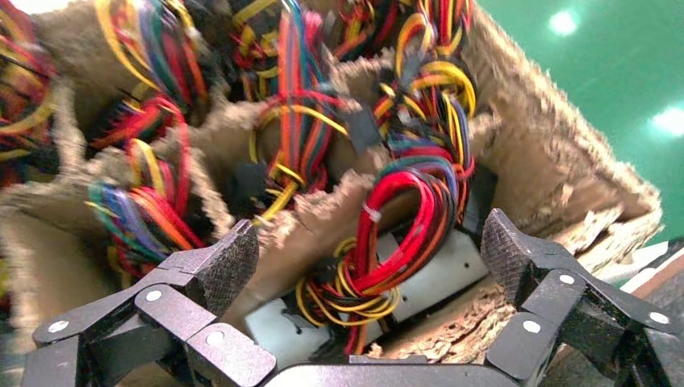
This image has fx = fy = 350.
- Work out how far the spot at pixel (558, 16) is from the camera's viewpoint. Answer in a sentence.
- Seen from the camera, the spot at pixel (558, 16) lies at a depth of 1.577 m.
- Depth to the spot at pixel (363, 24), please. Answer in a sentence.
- The camera is separated from the spot at pixel (363, 24) by 0.274 m.
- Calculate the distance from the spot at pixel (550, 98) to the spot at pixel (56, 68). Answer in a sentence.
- The Euclidean distance from the spot at pixel (550, 98) to the spot at pixel (56, 68) measures 0.297 m.
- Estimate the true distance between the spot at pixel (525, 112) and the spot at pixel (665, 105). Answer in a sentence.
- A string stretched from the spot at pixel (525, 112) to the spot at pixel (665, 105) would measure 1.671 m.
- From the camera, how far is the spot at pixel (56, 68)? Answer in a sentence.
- The spot at pixel (56, 68) is at a depth of 0.211 m.
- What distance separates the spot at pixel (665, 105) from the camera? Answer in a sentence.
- Along the camera's viewing axis, the spot at pixel (665, 105) is 1.382 m out.
